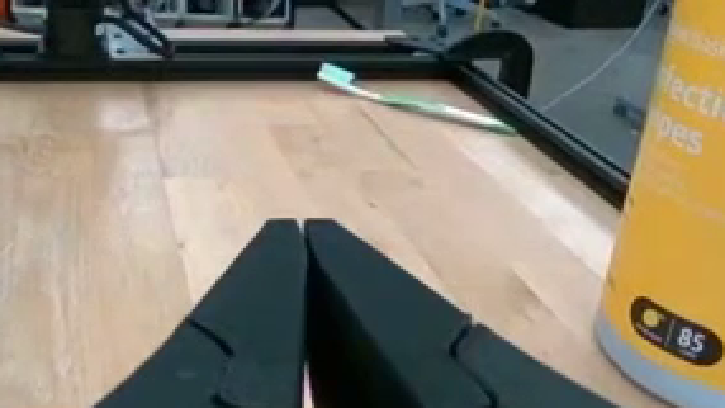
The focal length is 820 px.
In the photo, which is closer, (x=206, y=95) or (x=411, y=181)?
(x=411, y=181)

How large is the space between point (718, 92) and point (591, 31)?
4.754 m

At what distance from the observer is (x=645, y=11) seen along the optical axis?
5.013 m

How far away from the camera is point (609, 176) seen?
61.9cm

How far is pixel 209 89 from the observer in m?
0.723

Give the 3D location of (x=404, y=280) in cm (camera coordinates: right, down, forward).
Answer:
(0.4, 0.7, 8.6)

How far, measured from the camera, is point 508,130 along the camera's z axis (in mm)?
712

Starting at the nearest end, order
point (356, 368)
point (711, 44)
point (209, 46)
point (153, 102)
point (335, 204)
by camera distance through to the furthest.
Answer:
point (356, 368) → point (711, 44) → point (335, 204) → point (153, 102) → point (209, 46)

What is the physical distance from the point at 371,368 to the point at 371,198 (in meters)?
0.486

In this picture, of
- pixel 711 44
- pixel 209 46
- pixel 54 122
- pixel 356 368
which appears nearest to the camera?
pixel 356 368

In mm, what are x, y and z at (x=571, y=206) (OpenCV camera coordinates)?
(137, 0, 588)

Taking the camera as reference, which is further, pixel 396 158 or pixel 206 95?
pixel 206 95

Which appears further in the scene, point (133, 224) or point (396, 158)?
point (396, 158)

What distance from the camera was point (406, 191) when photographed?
57.9 cm

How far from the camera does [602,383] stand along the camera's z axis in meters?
0.413

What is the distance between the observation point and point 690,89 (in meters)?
0.360

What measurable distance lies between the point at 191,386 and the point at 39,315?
359 millimetres

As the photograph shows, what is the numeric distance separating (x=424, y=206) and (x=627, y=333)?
0.175 meters

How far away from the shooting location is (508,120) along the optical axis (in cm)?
73.3

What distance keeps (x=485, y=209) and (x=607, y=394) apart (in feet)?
0.600

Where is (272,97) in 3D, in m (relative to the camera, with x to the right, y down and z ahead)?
(-0.081, -0.095, 0.720)

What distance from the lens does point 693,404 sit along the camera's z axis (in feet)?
1.304
